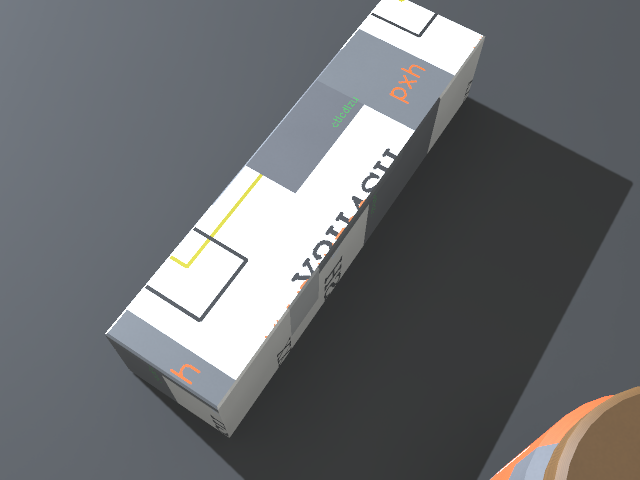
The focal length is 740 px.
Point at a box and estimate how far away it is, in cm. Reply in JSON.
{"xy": [297, 215], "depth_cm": 26.9}
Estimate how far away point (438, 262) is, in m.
0.306
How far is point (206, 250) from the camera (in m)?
0.262
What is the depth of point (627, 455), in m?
0.168
